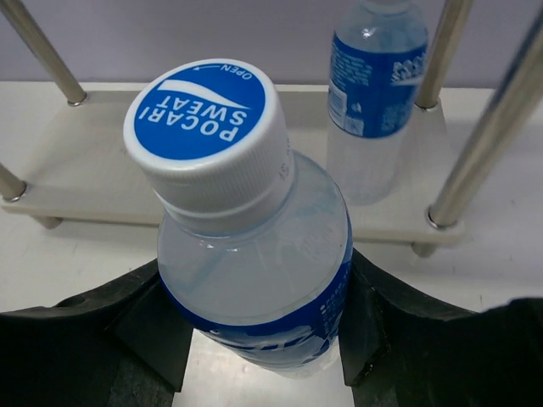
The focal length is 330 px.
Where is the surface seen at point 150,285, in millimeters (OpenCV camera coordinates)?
(-35, 23, 92)

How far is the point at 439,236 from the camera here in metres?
0.307

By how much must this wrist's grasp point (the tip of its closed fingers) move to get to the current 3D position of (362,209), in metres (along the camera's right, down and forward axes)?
(0.088, -0.011, 0.177)

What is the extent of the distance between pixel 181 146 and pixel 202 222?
20mm

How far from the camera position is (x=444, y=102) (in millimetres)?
490

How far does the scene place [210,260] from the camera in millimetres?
87

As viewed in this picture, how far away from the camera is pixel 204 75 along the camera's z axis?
75 mm

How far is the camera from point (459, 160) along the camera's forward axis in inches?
9.89

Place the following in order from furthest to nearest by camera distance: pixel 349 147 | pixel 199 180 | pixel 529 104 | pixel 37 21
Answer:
1. pixel 37 21
2. pixel 349 147
3. pixel 529 104
4. pixel 199 180

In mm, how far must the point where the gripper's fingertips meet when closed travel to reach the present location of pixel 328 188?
58

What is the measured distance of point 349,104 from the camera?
23.4 cm

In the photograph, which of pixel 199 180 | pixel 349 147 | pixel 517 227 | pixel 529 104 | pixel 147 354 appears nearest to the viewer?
pixel 199 180

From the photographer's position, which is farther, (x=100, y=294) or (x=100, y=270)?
(x=100, y=270)

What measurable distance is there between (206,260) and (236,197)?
0.026 m

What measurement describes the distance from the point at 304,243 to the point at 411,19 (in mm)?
179

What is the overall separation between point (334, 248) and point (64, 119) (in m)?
0.482

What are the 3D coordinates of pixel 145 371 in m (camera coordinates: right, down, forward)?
(-0.033, 0.043, 0.083)

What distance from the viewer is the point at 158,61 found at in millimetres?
539

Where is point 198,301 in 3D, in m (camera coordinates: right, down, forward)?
(-0.021, 0.026, 0.088)

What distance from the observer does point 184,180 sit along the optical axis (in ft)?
0.207

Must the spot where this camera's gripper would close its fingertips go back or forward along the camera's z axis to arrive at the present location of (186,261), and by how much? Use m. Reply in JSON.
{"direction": "back", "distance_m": 0.059}

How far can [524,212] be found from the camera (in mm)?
380

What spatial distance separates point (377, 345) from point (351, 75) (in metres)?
0.186

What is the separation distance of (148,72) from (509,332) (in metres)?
0.622

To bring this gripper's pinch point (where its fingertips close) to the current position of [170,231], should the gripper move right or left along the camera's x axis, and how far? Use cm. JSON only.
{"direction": "left", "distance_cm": 2.6}

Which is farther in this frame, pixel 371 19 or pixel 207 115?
pixel 371 19

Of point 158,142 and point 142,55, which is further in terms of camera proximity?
point 142,55
